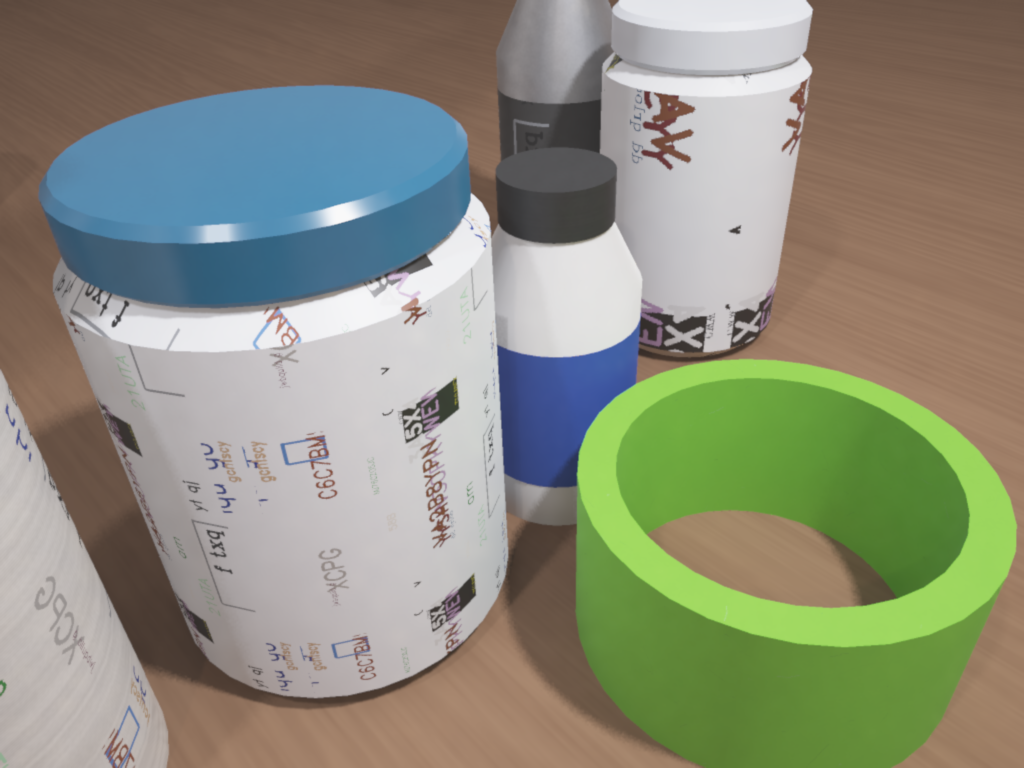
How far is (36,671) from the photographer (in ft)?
0.463

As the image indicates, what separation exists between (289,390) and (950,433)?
0.502ft

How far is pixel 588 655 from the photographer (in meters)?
0.204

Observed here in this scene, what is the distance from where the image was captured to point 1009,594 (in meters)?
0.218

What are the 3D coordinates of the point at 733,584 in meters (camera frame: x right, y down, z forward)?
(0.060, 0.054, 0.224)

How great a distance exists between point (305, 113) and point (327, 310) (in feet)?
0.190

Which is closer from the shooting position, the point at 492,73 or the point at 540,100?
the point at 540,100

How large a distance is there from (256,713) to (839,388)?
0.165 meters

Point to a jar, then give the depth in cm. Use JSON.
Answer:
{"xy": [704, 159], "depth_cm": 26.3}

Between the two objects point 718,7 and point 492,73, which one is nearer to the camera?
point 718,7

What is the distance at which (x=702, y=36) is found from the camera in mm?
245

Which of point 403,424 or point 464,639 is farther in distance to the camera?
point 464,639

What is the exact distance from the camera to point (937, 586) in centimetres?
16.1

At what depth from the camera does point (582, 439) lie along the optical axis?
0.226 metres

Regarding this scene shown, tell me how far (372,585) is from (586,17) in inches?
8.88

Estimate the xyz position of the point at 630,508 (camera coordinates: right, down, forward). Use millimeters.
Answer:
(32, 34, 225)

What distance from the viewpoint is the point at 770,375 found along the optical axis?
220 mm

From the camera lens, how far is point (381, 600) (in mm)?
180
